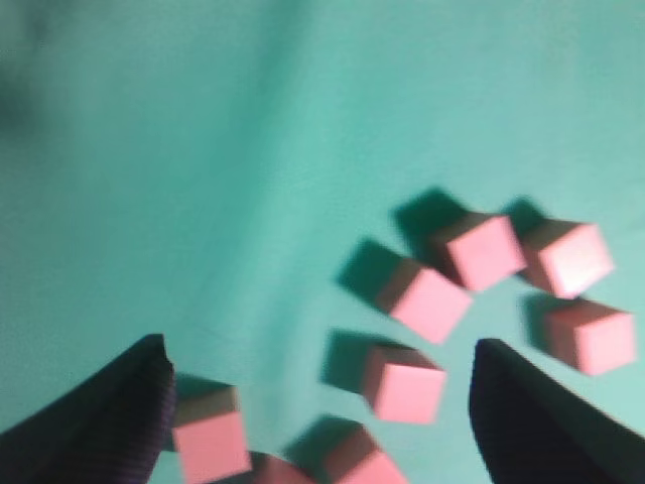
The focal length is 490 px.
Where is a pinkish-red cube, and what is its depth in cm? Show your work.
Position in the image: (419, 297)
Edges: (391, 277), (457, 322)
Span in the image = sqrt((457 - 391)^2 + (322 - 277)^2) = 80 px
Real span: about 4.0 cm
Depth = focal length * real span / span in the image = 490 * 4.0 / 80 = 24.5 cm
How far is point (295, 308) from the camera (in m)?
0.259
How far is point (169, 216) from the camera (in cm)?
23.9
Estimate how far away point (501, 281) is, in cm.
28.4
